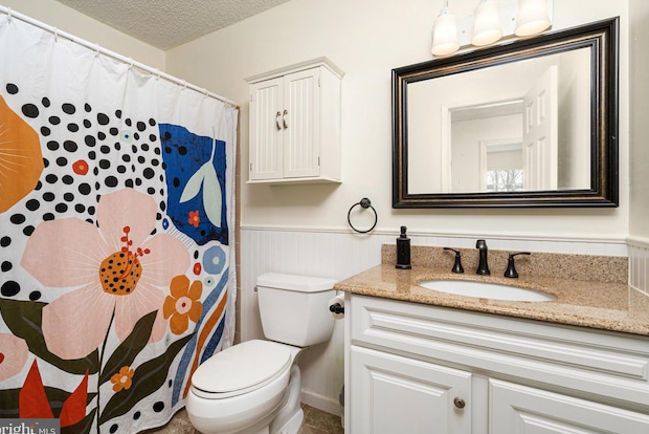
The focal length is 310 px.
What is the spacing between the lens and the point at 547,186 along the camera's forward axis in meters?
1.25

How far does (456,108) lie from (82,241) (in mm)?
1758

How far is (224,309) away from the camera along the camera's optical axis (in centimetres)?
199

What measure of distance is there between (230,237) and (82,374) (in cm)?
99

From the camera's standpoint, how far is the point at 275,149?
5.47ft

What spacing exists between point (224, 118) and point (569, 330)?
6.44ft

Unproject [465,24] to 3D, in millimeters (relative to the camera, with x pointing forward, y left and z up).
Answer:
(1400, -632, 862)

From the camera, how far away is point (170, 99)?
1.67 metres

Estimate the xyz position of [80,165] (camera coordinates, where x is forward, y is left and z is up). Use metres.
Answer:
(1.32, 1.05, 0.22)

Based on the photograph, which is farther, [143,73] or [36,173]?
[143,73]

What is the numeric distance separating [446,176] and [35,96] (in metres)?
1.73

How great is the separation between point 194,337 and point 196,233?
60 cm

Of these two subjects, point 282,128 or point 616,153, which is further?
point 282,128

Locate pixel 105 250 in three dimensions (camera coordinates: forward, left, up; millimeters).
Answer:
(1392, 991, -150)

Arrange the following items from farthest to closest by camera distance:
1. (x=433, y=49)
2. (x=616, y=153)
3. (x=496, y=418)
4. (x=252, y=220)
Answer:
(x=252, y=220) > (x=433, y=49) > (x=616, y=153) > (x=496, y=418)

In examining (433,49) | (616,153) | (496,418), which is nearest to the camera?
(496,418)

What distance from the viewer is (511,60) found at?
1.31m

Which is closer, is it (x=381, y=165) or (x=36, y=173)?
(x=36, y=173)

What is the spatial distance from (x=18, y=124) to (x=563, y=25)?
84.4 inches

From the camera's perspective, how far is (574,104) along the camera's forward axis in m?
1.21

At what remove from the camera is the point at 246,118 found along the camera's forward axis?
6.86 feet

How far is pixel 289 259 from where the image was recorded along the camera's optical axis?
1.88 m

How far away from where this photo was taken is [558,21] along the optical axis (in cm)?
125
